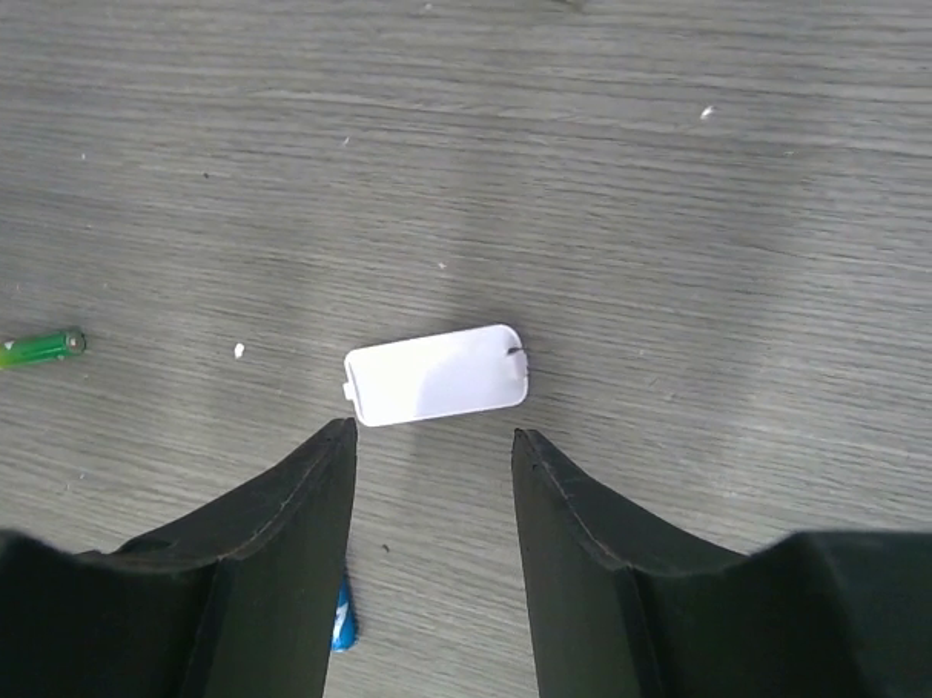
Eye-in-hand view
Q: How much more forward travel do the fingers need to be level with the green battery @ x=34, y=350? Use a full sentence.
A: The forward distance from the fingertips along the tool axis to the green battery @ x=34, y=350 is 70 millimeters.
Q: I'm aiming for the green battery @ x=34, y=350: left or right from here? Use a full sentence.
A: For alignment with the green battery @ x=34, y=350, the direction of travel is left.
